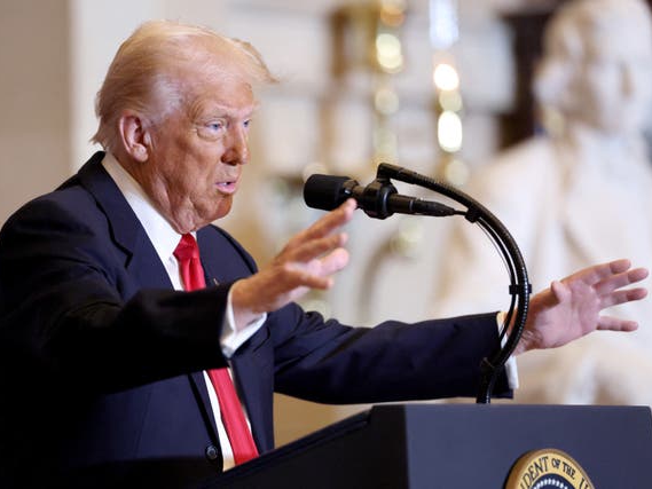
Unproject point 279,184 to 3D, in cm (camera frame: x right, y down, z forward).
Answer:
(-18, -23, 1086)

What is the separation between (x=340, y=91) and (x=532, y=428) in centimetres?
726

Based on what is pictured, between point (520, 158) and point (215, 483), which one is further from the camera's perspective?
point (520, 158)

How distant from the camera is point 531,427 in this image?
13.7ft

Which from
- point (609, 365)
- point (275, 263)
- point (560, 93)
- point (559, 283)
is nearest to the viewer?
point (275, 263)

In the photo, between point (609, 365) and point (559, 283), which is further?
point (609, 365)

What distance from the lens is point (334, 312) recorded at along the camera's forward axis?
1105 centimetres

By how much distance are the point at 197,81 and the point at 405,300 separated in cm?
660

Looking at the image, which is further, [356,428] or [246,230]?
[246,230]

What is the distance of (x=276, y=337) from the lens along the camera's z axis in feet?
17.9

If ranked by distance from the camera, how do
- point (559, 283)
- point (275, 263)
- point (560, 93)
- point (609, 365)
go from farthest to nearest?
point (560, 93) > point (609, 365) > point (559, 283) > point (275, 263)

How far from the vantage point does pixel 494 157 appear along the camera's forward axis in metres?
12.3

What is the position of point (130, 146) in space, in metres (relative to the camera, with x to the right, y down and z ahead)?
(-0.35, -0.18, 5.11)

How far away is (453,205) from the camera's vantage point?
1056cm

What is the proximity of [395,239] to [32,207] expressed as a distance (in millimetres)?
6608

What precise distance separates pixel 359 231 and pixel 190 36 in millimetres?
6180

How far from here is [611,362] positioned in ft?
28.9

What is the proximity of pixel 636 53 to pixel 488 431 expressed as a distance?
21.0ft

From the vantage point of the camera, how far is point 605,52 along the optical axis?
10281 mm

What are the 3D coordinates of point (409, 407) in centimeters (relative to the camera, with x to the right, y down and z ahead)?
(11, 22, 385)

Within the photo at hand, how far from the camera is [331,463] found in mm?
3996

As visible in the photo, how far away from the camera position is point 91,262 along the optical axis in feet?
14.8

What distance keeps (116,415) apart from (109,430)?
32mm
